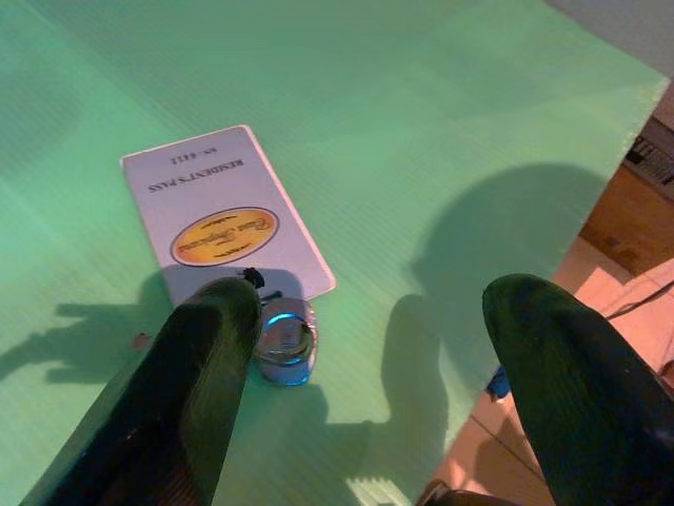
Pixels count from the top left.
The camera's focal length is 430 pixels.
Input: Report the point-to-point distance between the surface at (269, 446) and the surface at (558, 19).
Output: 31cm.
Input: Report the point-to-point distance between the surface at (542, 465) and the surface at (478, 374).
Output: 8cm.
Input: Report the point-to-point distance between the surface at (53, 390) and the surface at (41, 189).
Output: 7cm.
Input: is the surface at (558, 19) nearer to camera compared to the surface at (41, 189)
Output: No.
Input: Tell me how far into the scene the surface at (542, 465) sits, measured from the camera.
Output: 8cm.
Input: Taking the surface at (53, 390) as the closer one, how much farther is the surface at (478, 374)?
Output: 3cm.
